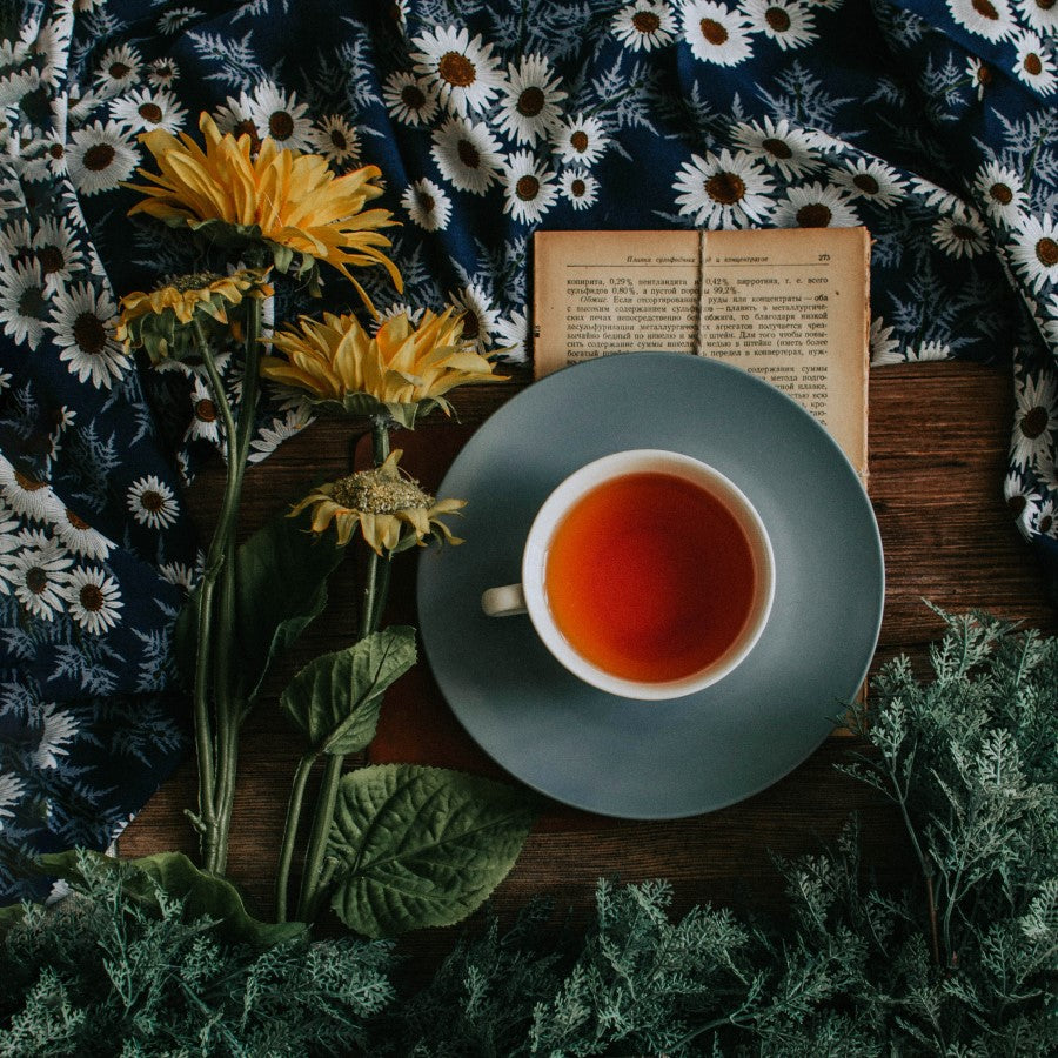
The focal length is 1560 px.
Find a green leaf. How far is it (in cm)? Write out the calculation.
Pixel: (183, 890)
Opposite edges: (38, 857), (301, 935)
Apparent size = sqrt((301 - 38)**2 + (935 - 857)**2) = 274 px
Physical size ~ 9.9 cm
Depth = focal length * physical size / apparent size = 1560 * 9.9 / 274 = 56.4 cm
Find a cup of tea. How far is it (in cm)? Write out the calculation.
Pixel: (645, 574)
Opposite edges: (483, 595), (772, 567)
Apparent size = sqrt((772 - 483)**2 + (595 - 567)**2) = 290 px
Physical size ~ 10.7 cm
Depth = focal length * physical size / apparent size = 1560 * 10.7 / 290 = 57.6 cm
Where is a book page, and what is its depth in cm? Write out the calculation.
Pixel: (717, 308)
Opposite edges: (536, 275), (865, 334)
Apparent size = sqrt((865 - 536)**2 + (334 - 275)**2) = 334 px
Physical size ~ 13.1 cm
Depth = focal length * physical size / apparent size = 1560 * 13.1 / 334 = 61.2 cm
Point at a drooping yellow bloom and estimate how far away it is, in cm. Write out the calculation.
Pixel: (267, 200)
Opposite edges: (142, 141), (389, 242)
Apparent size = sqrt((389 - 142)**2 + (242 - 141)**2) = 267 px
Physical size ~ 9.6 cm
Depth = focal length * physical size / apparent size = 1560 * 9.6 / 267 = 56.1 cm
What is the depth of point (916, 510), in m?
0.614
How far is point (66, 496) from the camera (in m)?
0.613
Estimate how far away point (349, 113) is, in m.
0.614
